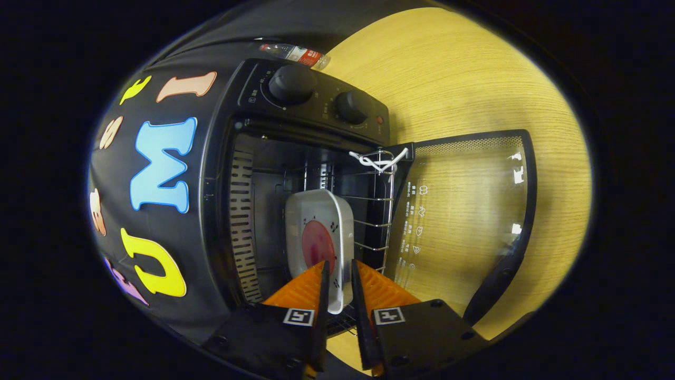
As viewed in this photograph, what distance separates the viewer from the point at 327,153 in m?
0.162

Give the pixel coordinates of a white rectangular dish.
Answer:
(312, 211)

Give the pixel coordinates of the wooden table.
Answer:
(447, 79)

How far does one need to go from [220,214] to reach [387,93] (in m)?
0.284

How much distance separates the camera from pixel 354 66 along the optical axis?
29.8cm

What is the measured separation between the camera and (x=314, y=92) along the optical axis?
4.71 inches

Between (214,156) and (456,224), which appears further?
(456,224)

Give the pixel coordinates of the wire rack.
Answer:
(377, 214)

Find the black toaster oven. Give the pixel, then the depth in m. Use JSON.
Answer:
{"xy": [311, 113], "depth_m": 0.120}

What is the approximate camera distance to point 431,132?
0.166 m

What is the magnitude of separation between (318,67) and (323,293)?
564 millimetres

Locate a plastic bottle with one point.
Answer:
(296, 53)

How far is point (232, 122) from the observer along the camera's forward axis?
0.289ft

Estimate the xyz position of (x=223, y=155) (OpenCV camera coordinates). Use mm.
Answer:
(-79, -28, 90)

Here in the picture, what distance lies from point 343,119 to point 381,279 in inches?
6.03

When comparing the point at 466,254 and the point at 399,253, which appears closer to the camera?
the point at 466,254

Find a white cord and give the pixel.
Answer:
(387, 164)

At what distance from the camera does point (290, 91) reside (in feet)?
0.324

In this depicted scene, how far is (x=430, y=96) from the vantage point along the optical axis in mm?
166

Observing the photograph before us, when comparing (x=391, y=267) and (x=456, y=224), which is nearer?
(x=456, y=224)

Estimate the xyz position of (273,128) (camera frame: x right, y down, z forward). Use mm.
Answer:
(-51, -54, 110)

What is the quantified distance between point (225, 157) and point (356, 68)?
382 mm

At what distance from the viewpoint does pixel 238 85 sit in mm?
81
